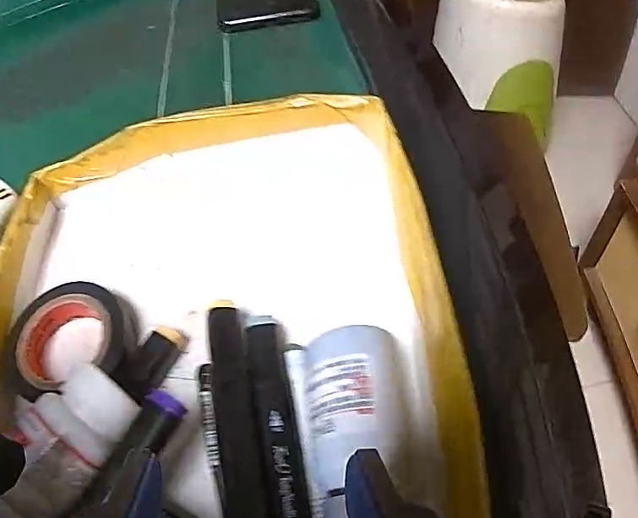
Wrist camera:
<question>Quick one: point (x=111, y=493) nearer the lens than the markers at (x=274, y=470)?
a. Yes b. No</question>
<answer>a</answer>
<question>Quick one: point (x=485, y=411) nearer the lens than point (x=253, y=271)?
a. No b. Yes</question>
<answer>b</answer>
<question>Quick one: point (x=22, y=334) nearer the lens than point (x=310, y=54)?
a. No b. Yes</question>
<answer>b</answer>
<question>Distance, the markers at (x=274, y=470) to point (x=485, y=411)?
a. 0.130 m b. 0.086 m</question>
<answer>b</answer>
